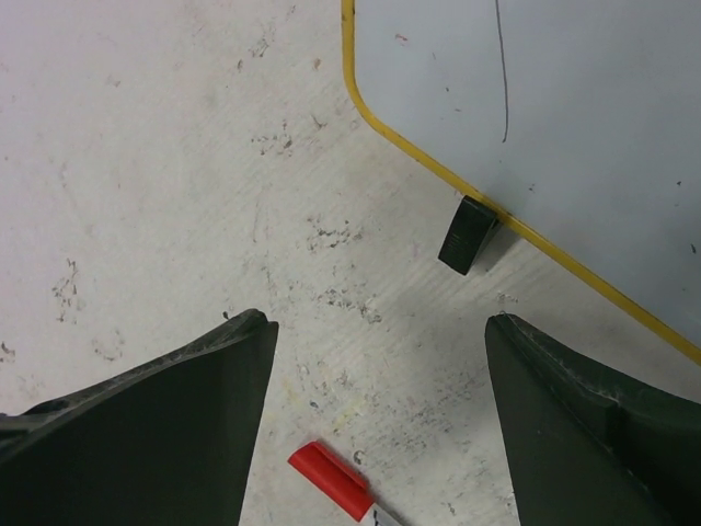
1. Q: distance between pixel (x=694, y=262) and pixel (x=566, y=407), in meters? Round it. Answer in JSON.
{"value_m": 0.12}
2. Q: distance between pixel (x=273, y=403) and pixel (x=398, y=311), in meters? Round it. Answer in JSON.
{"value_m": 0.08}
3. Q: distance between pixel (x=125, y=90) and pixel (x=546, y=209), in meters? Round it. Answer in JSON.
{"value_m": 0.24}
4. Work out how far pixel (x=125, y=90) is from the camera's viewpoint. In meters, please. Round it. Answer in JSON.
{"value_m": 0.28}
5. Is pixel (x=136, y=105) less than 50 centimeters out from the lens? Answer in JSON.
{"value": true}
